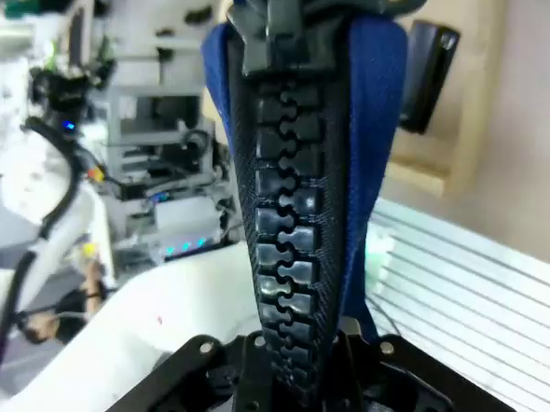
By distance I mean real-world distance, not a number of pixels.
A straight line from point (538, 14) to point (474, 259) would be thirty-five centimetres long.
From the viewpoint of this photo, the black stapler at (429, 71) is twenty-nine centimetres away.
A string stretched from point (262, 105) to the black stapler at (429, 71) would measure twenty-eight centimetres.
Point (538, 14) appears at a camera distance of twenty-one centimetres.
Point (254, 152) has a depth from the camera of eight centimetres.
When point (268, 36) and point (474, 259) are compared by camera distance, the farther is point (474, 259).
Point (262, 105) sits seven centimetres from the camera.
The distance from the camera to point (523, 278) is thirty-eight centimetres.
